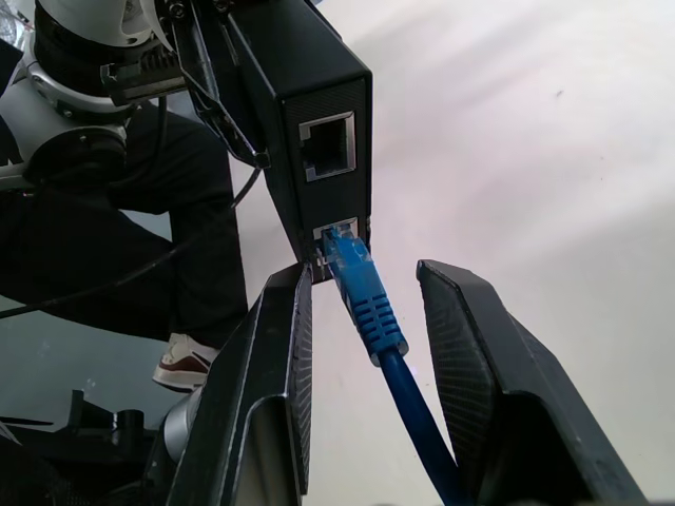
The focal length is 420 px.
| the point at (457, 61)/the point at (402, 18) closer to camera | the point at (457, 61) |
| spatial distance the point at (402, 18) to the point at (457, 61) | 90 mm |
| the point at (474, 350) distance from viewpoint | 65 mm |
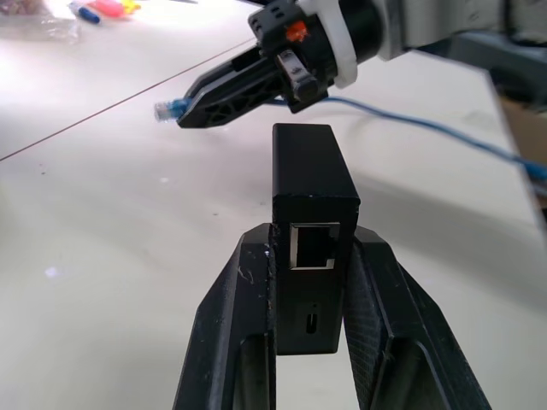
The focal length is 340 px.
| the point at (430, 125)/the box at pixel (314, 196) closer to camera | the box at pixel (314, 196) |
| spatial distance the box at pixel (314, 196) to the point at (250, 258) | 21 mm |
| the point at (250, 258) distance from viewpoint | 76 mm |
